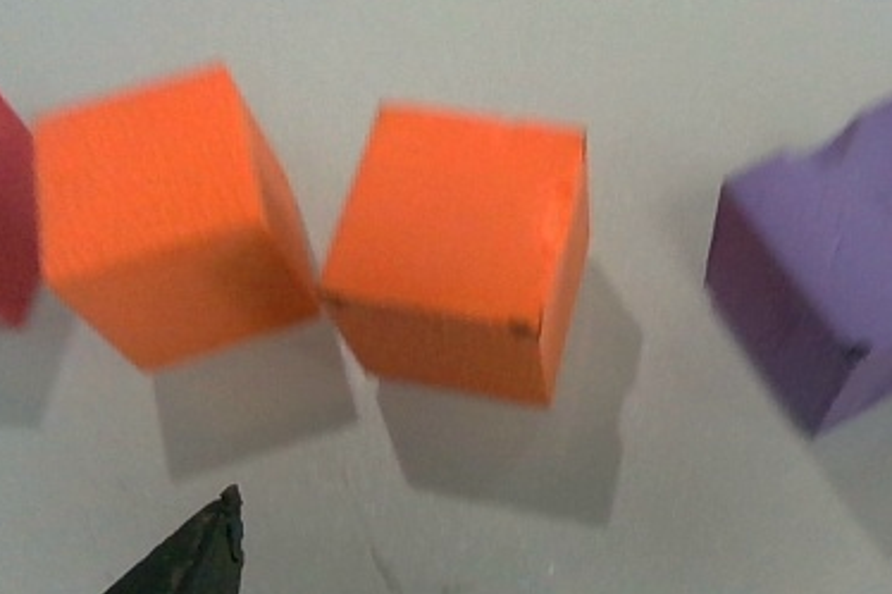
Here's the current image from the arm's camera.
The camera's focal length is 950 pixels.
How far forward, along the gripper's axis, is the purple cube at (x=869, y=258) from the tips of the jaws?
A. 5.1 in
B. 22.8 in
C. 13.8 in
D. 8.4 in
A.
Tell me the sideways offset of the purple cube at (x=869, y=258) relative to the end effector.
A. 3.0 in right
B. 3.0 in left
A.
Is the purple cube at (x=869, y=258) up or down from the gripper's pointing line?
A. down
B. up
A.
